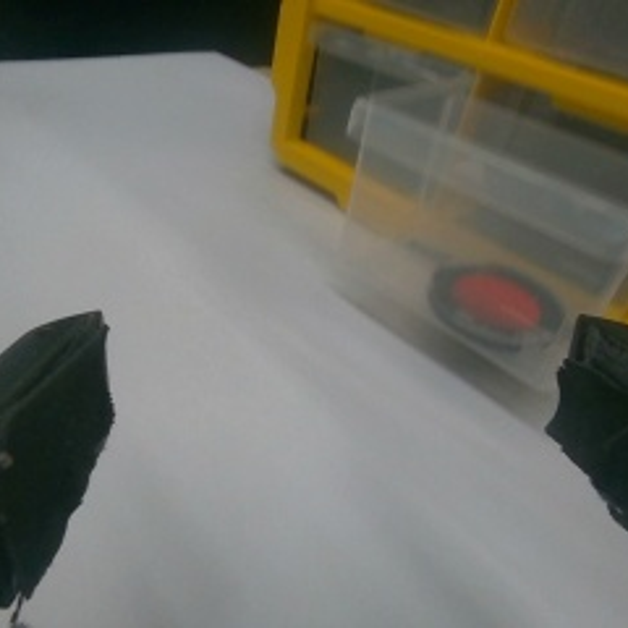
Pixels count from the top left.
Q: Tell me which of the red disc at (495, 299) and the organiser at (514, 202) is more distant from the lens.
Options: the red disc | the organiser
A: the red disc
